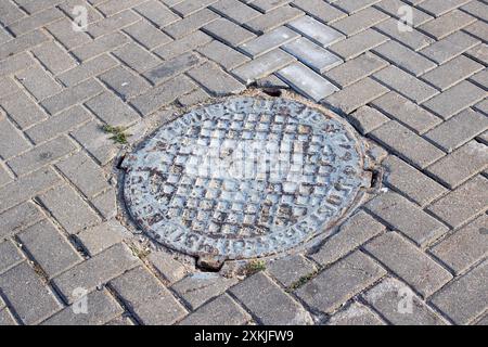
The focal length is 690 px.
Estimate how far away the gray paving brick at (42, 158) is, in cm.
351.6
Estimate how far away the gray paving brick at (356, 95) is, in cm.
370.3
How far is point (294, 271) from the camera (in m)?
2.877
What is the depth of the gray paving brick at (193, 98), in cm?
377.9
